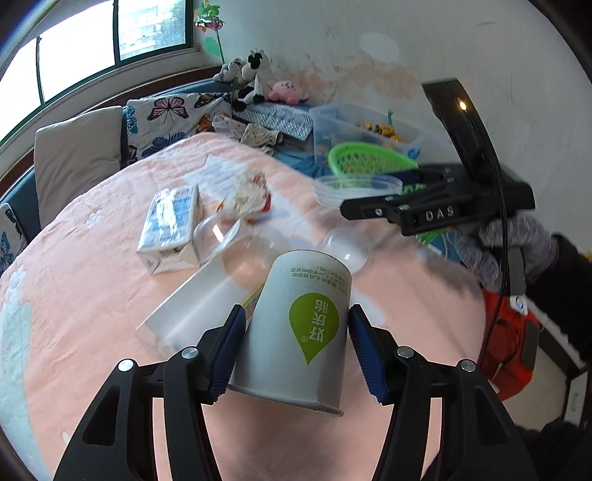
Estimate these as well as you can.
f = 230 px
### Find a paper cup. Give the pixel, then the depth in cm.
(299, 329), 9 centimetres

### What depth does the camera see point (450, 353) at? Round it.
18 centimetres.

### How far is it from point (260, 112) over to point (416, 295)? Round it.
120 centimetres.

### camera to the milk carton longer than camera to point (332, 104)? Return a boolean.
False

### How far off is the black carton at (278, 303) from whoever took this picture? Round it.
Not in the image.

